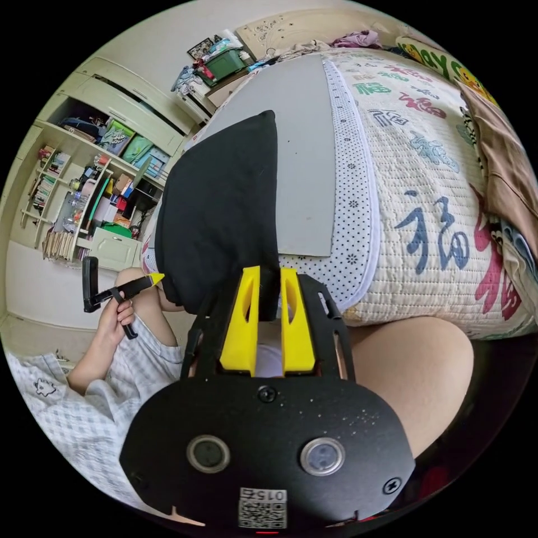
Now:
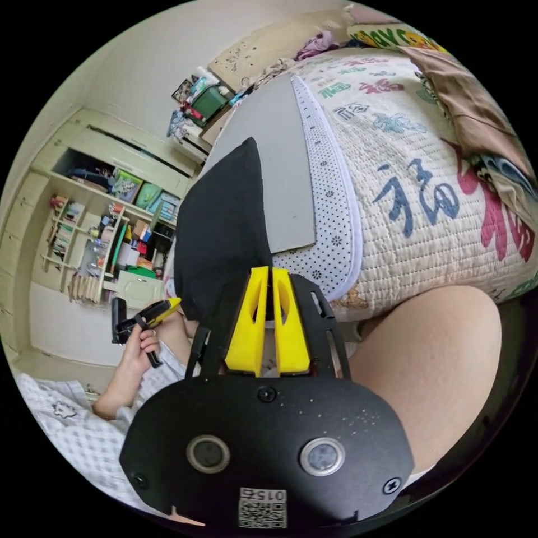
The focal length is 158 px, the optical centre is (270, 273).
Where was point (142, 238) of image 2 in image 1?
[123, 194]
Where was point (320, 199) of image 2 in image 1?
[342, 206]
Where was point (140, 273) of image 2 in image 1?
[116, 231]
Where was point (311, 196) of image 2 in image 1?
[333, 200]
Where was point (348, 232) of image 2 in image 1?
[366, 253]
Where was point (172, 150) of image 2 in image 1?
[173, 105]
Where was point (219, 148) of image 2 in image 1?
[227, 112]
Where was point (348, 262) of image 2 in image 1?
[357, 283]
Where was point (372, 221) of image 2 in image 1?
[390, 247]
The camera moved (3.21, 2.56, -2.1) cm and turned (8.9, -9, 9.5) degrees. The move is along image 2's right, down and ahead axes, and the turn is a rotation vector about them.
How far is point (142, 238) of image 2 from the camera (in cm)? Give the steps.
Match in image 1: (123, 194)
Lens distortion: too large to triangulate
Estimated depth ≈ 159.1 cm
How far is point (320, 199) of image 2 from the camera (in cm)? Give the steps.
Match in image 1: (342, 206)
Lens distortion: too large to triangulate
Estimated depth ≈ 17.4 cm
